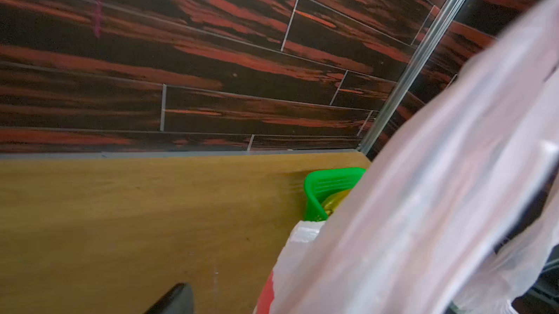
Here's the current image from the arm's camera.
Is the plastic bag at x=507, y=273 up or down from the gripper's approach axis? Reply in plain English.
Move down.

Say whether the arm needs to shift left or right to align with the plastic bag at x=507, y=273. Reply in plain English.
Right, no doubt.

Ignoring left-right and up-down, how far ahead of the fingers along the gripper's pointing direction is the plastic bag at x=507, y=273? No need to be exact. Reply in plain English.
Around 5 cm to go.

